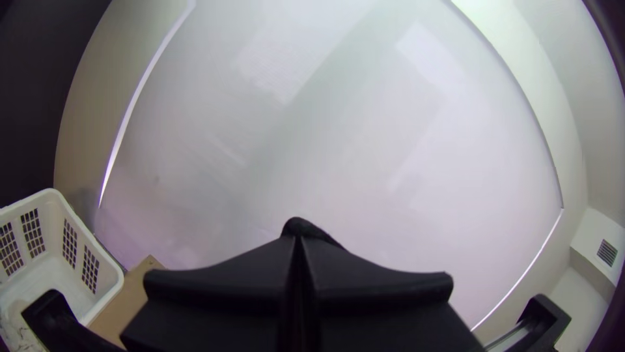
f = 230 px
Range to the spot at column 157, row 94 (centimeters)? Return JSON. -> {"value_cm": 58.1}
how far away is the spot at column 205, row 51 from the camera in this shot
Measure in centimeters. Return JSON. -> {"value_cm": 54.4}
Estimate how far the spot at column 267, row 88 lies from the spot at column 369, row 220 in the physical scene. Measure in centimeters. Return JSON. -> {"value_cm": 46.3}
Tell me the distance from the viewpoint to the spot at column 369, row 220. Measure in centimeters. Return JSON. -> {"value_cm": 62.1}
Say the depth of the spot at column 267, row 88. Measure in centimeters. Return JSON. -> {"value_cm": 56.0}
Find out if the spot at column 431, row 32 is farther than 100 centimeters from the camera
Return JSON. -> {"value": false}
